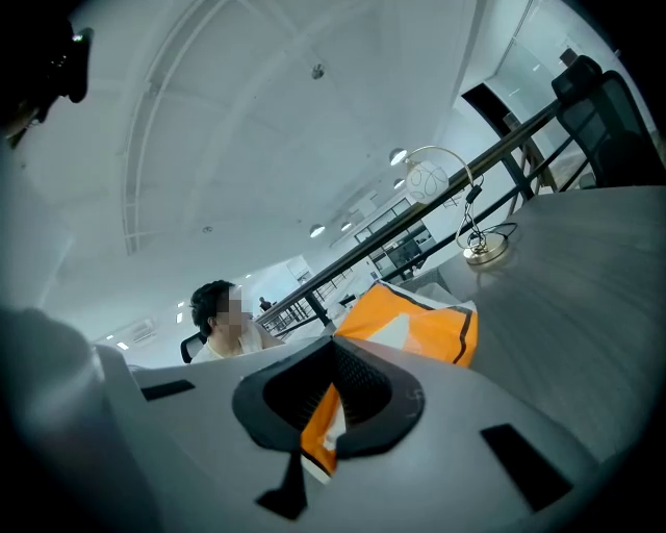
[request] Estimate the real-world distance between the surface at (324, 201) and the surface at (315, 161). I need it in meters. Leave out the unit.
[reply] 1.34
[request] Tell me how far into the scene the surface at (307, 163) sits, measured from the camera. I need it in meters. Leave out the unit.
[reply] 2.66
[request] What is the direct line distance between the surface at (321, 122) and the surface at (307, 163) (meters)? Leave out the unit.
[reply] 0.83
